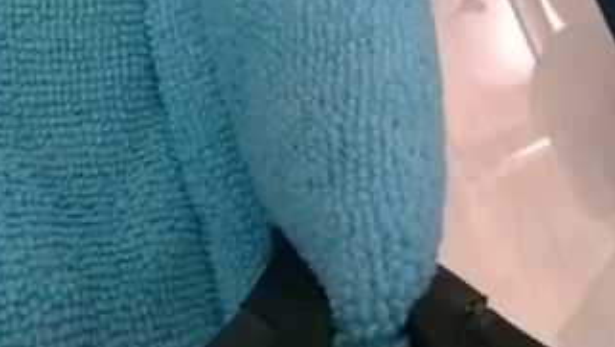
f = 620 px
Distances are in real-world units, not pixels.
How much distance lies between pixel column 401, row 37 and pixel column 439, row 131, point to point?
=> 17 millimetres
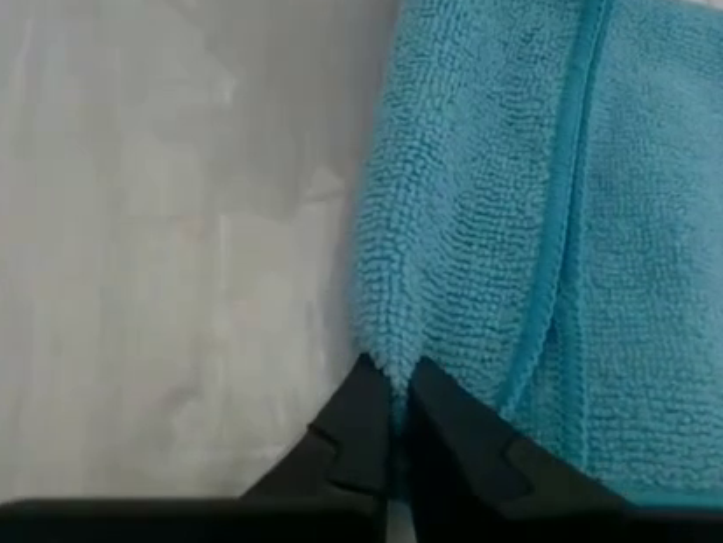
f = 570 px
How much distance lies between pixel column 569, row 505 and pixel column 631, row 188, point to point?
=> 105 millimetres
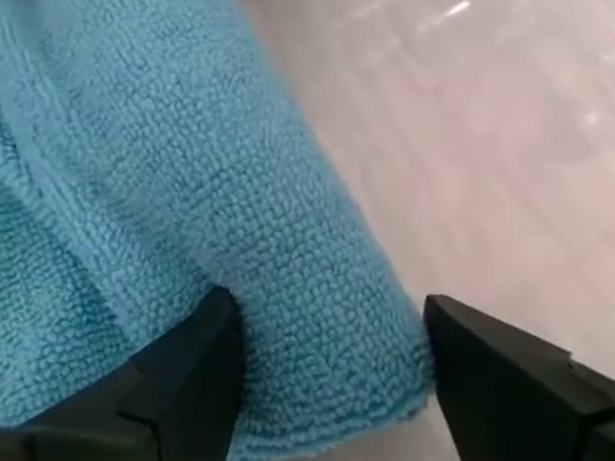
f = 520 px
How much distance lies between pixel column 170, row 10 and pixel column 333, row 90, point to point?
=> 43 millimetres
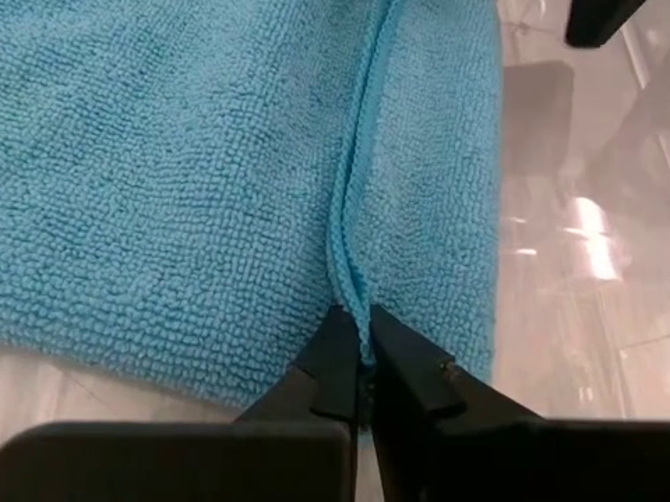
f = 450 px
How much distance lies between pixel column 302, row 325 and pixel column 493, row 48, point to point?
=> 125 millimetres
